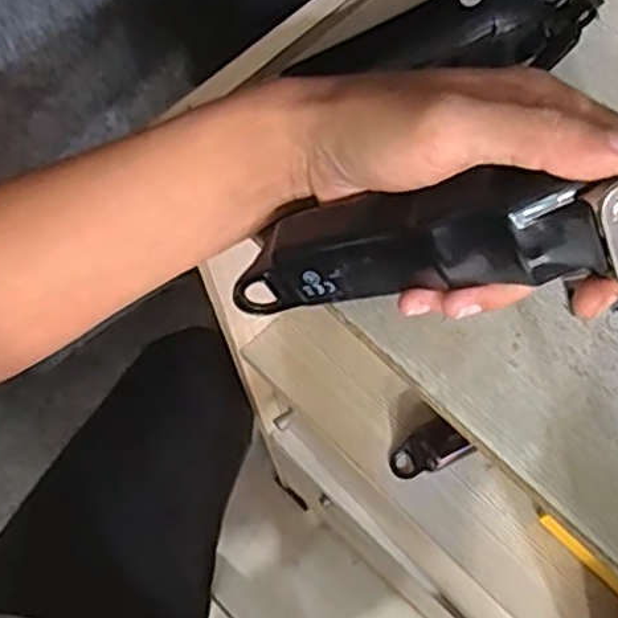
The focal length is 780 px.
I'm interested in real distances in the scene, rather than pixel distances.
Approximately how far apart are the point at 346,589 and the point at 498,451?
0.891 meters

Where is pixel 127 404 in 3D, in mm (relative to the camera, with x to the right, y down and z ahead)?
(-168, 89, 728)

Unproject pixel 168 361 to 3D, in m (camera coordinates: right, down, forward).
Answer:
(-0.136, 0.052, 0.761)

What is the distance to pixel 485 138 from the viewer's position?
0.252m

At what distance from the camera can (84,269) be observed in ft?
1.115

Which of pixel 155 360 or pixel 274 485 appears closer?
pixel 155 360

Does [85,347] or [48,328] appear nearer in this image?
[48,328]

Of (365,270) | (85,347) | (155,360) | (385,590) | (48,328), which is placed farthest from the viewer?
(385,590)

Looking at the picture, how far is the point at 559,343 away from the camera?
33.2 centimetres

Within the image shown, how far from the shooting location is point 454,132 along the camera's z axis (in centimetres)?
25.4

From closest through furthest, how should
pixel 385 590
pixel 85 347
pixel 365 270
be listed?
pixel 365 270, pixel 85 347, pixel 385 590

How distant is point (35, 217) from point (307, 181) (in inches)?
4.51

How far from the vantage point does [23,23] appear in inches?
20.75

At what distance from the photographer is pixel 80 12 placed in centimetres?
55.4

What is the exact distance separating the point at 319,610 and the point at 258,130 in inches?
38.34

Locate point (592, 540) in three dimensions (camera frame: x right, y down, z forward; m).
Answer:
(0.113, 0.093, 0.301)

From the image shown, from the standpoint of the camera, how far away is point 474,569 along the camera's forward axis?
0.546 m

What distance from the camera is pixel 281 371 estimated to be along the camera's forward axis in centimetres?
61.9

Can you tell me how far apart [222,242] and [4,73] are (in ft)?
0.944

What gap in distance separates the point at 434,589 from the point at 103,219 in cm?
61.5

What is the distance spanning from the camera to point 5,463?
36.08 inches

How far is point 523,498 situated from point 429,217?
363 mm

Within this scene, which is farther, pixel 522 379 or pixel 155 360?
pixel 155 360
